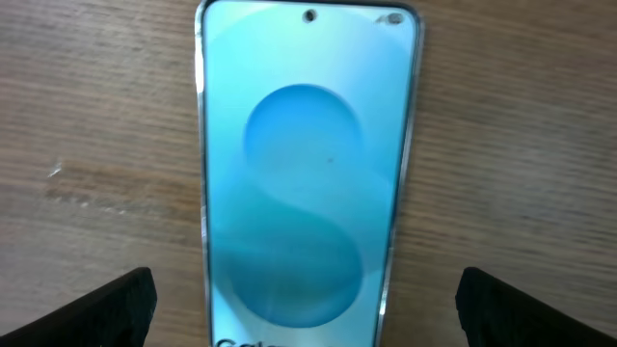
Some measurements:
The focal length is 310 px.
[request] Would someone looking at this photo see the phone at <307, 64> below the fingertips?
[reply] no
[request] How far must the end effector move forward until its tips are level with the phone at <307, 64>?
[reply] 0.039 meters
